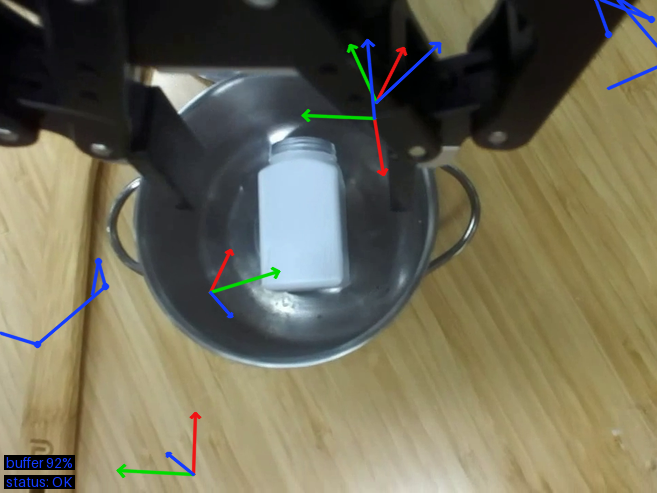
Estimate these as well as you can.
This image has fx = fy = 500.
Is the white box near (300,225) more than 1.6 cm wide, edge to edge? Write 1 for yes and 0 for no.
1

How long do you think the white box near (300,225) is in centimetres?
6.5 cm

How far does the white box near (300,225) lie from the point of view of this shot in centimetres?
20.0 cm

